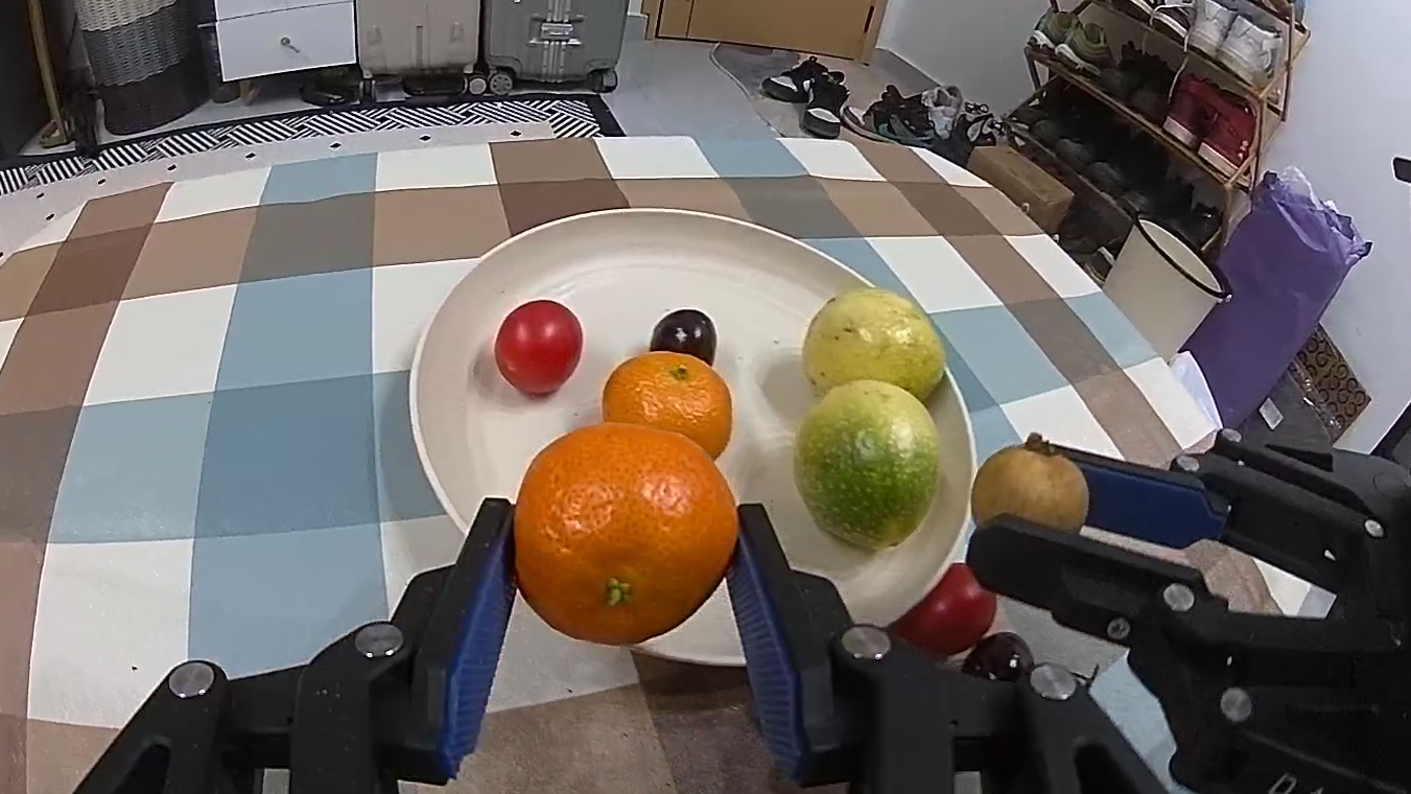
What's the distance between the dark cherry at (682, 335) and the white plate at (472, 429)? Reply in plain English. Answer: approx 0.080 m
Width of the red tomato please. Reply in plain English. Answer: I'd estimate 0.030 m.
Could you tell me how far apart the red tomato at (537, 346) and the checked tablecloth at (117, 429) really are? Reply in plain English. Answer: Looks like 0.172 m.
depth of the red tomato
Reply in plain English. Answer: Maybe 0.211 m.
